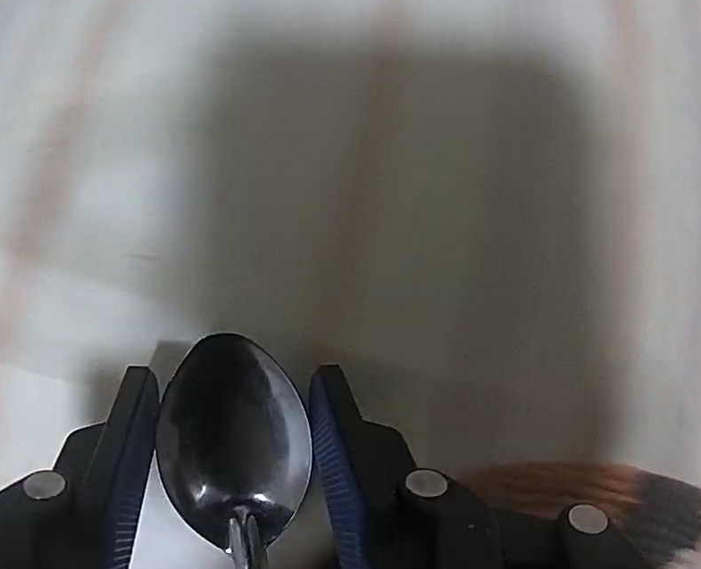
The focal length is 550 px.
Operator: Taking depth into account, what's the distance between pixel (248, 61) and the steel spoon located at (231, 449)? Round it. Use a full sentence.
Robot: The steel spoon located at (231, 449) lies at a distance from pixel (248, 61) of about 9 centimeters.
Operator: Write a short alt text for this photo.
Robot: Robot gripper around a metal spoon
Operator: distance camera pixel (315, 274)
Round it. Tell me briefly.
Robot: From the lens, pixel (315, 274) is about 13 centimeters away.
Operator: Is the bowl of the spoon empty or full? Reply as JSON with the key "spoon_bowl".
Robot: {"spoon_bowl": "empty"}
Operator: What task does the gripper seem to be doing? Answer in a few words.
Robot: Gripping a spoon
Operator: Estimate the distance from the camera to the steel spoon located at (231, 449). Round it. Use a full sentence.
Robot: The distance between the lens and the steel spoon located at (231, 449) is 10 centimeters.
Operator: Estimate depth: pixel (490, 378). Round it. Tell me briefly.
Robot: The picture puts pixel (490, 378) at a depth of 13 centimeters.
